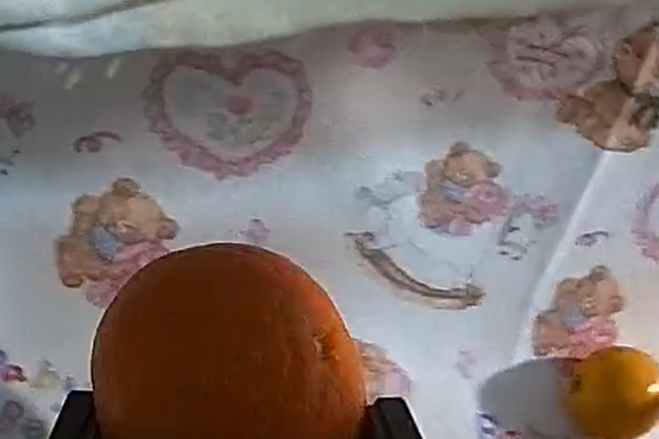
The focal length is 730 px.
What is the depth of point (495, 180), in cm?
17.3
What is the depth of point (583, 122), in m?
0.162
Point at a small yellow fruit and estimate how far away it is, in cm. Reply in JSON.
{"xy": [619, 388], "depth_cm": 17.6}
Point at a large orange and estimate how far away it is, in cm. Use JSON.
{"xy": [229, 373], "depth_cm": 10.0}
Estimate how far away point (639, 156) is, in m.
0.166
